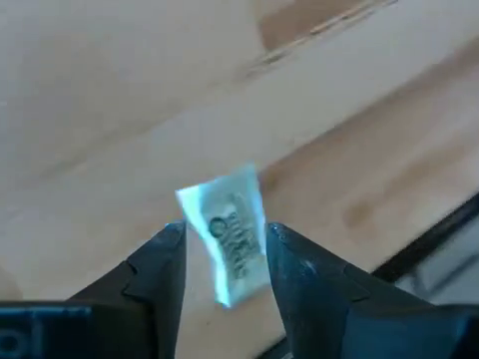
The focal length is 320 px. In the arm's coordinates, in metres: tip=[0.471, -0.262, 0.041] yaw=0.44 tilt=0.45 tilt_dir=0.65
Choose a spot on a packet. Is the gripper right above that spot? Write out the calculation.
Packet: pixel (222, 203)
Spot straight below the gripper: (197, 214)
Offset right in the picture ≈ 0.012 m
Offset up in the picture ≈ 0.003 m
Picture right, in the arm's axes = (cos(yaw), sin(yaw)) = (cos(0.44), sin(0.44)) = (0.905, 0.426)
Picture up, in the arm's axes = (-sin(yaw), cos(yaw)) = (-0.426, 0.905)
Move = offset right × picture right + offset up × picture up = 0.012 × (0.905, 0.426) + 0.003 × (-0.426, 0.905) = (0.010, 0.008) m
Goal = tip + move = (0.471, -0.262) + (0.010, 0.008) = (0.481, -0.254) m
Distance to move = √(0.010² + 0.008²) = 0.013 m
Lined up (within 0.02 m)? 0.013 < 0.02, so yes
